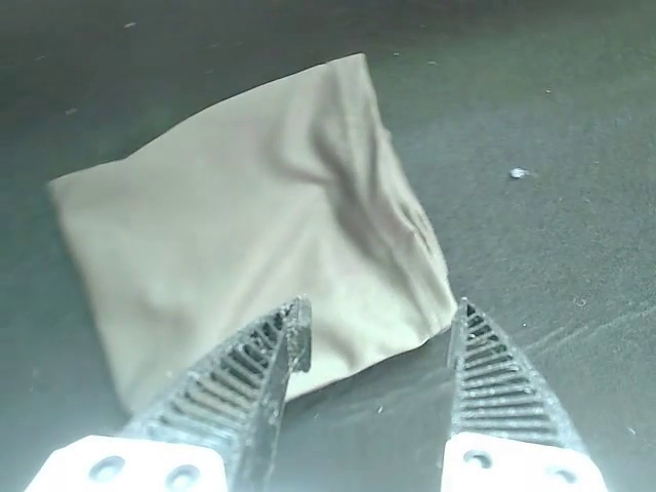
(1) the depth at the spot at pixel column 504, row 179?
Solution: 28.7cm
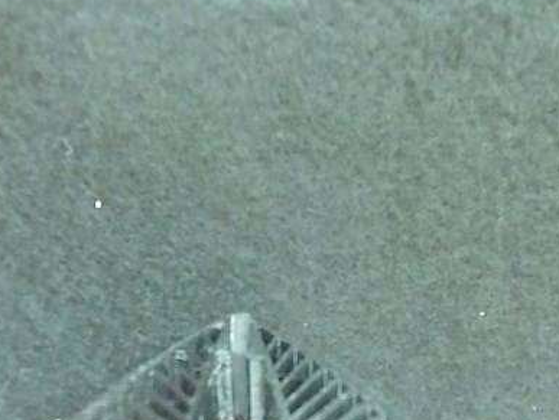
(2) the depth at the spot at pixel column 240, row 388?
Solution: 12.3cm
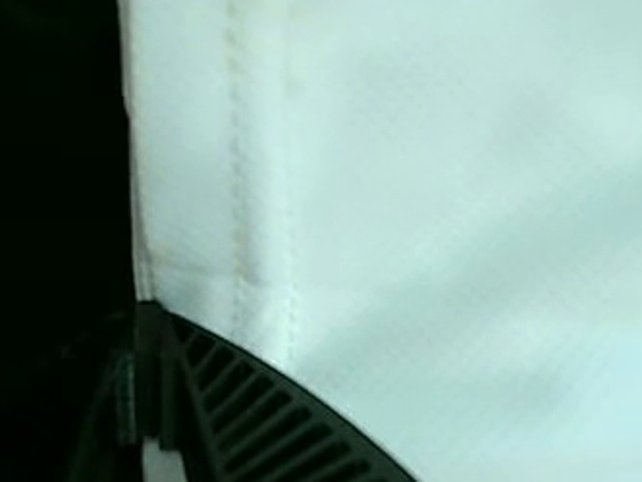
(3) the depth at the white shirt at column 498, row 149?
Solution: 14.0cm
